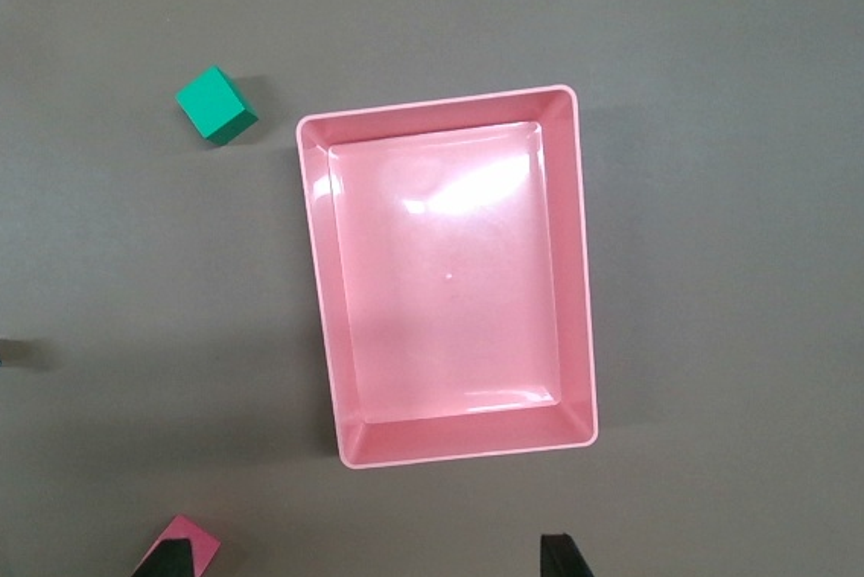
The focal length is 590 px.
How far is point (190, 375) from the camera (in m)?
0.648
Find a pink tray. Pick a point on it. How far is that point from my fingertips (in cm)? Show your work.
Where the fingertips would meet: at (367, 544), depth ~ 16.4 cm
Pink tray: at (444, 204), depth ~ 61.0 cm
Ahead = object depth - fingertip depth = 61.0 - 16.4 = 44.6 cm
Right of the fingertips ~ 5.1 cm
Down from the fingertips ~ -18.9 cm
Total distance = sqrt(ahead**2 + right**2 + down**2) = sqrt(44.6**2 + 5.1**2 + (-18.9)**2) = 48.7 cm
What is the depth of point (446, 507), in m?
0.665
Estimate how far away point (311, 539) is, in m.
0.676
